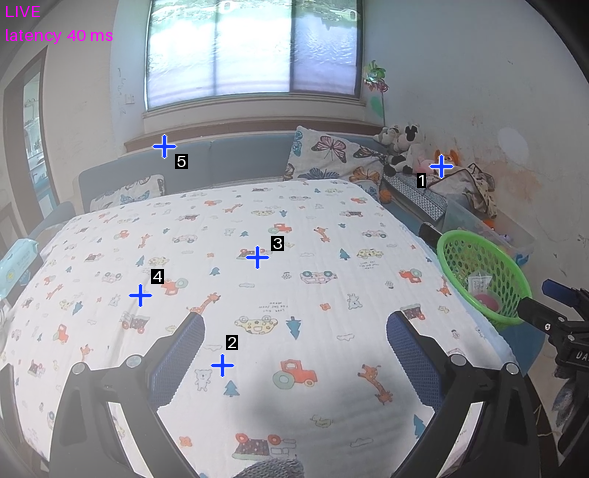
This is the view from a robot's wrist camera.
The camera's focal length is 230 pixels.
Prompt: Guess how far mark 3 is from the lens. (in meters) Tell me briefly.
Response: Maybe 0.362 metres.

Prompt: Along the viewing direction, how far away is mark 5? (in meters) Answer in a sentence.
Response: I'd say 1.174 metres.

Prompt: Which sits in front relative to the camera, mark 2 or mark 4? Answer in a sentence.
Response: It looks like mark 2 is nearer.

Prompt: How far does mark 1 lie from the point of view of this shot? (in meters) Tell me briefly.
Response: Estimated at 0.985 metres.

